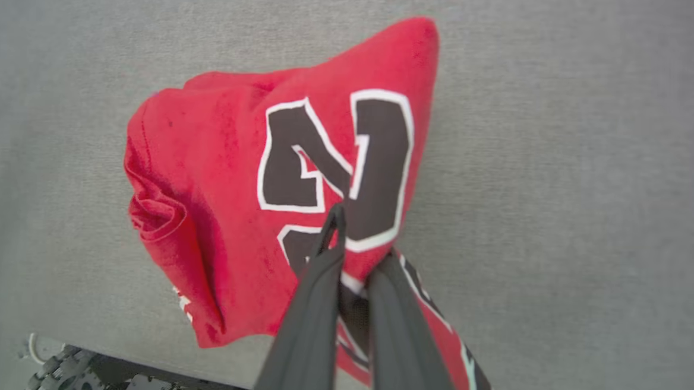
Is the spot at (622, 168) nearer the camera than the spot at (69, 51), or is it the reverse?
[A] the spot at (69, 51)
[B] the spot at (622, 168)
[B]
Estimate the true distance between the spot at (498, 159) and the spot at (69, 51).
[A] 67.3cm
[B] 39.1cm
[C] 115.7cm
[B]
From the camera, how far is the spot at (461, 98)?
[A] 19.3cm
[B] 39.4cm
[A]
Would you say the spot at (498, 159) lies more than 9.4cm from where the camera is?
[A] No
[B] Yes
[B]
